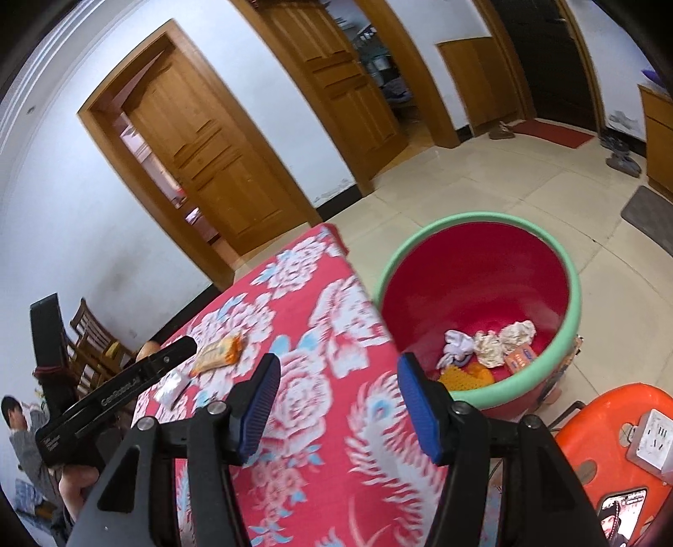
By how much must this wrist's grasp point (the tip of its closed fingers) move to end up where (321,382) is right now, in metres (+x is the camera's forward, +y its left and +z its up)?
(0.101, 0.016, -0.047)

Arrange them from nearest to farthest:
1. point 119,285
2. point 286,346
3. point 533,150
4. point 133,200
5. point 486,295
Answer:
point 286,346
point 486,295
point 533,150
point 133,200
point 119,285

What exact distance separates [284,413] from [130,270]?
215.1 cm

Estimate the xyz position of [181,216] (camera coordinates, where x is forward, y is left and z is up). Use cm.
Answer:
(167.5, 121.5, 59.4)

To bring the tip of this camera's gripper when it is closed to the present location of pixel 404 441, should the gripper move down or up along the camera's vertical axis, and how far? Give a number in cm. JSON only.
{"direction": "down", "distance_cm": 6.8}

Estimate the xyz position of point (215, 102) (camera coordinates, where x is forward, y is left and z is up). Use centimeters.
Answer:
(130.8, 86.7, 134.9)

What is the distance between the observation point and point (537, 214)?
0.868 metres

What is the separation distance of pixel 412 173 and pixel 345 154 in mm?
521

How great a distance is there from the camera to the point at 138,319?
1842mm

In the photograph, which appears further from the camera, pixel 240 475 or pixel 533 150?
pixel 533 150

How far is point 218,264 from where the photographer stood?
192.8 centimetres

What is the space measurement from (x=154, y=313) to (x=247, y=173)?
56.83 inches

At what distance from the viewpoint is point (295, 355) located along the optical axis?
0.273 meters

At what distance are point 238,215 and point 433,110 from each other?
1836 mm

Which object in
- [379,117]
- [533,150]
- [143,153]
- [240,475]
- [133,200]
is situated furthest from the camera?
[143,153]

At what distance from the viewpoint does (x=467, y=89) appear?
4.601 feet

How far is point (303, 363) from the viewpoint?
0.259 meters

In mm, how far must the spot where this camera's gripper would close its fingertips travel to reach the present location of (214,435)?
77

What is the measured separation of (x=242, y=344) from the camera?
33.9 centimetres

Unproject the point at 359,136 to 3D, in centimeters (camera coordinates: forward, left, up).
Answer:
(184.3, -18.1, 127.9)

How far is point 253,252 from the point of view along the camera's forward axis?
219.0cm

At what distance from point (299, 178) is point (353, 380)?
65.96 inches

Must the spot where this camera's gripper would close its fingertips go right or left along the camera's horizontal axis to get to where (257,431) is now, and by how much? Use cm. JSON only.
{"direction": "left", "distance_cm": 3.0}

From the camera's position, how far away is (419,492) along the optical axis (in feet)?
0.407

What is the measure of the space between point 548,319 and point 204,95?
2159mm

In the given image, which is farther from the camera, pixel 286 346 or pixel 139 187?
pixel 139 187
